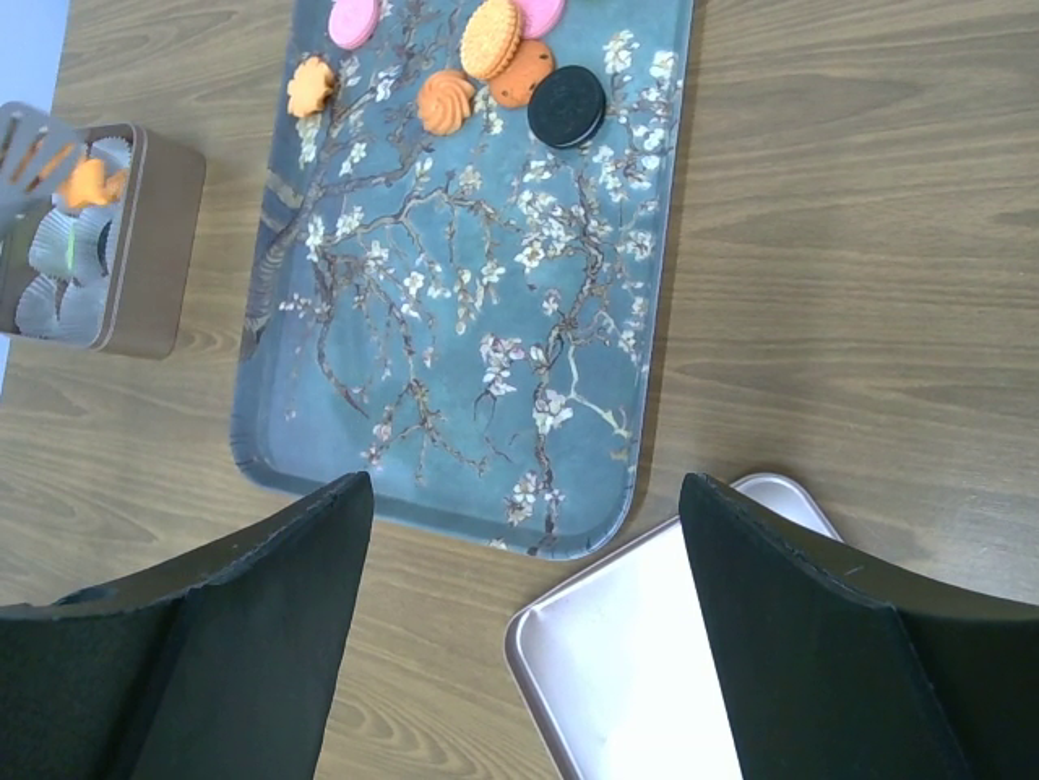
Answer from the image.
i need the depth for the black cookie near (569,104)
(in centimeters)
36.2 cm

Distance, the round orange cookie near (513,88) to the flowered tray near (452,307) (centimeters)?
13.8 cm

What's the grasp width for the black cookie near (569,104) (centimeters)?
4.4 cm

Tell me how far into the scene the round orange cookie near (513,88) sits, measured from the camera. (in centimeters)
38.3 cm

